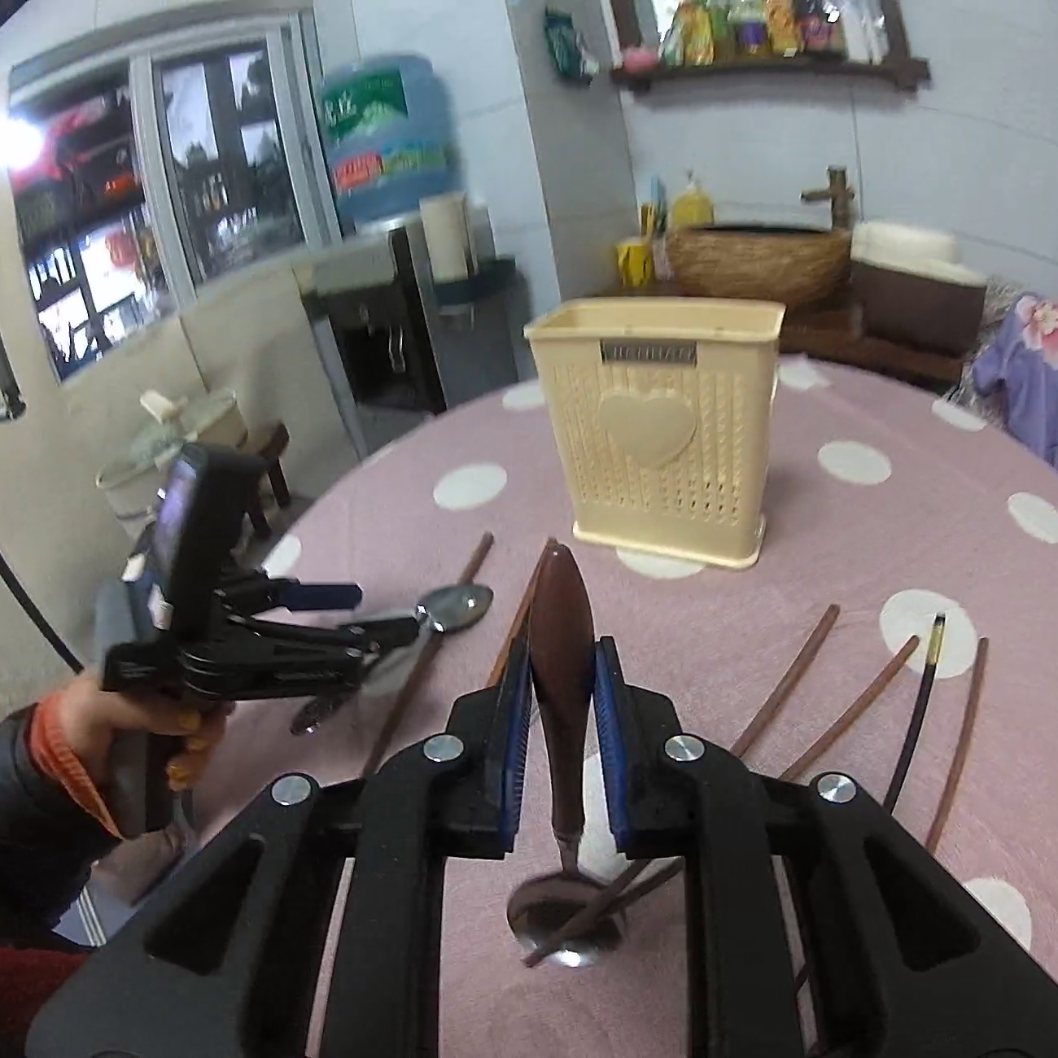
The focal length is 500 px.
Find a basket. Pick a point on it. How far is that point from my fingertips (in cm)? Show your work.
Where the fingertips would meet: at (565, 663), depth ≈ 12.9 cm
Basket: at (657, 391), depth ≈ 25.9 cm
Ahead = object depth − fingertip depth = 25.9 − 12.9 = 13.0 cm
Right of the fingertips ≈ 5.1 cm
Down from the fingertips ≈ -10.9 cm
Distance = √(ahead² + right² + down²) = √(13.0² + 5.1² + (-10.9)²) = 17.7 cm
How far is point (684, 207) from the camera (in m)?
1.01
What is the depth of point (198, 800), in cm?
21.4
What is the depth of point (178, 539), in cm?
15.4
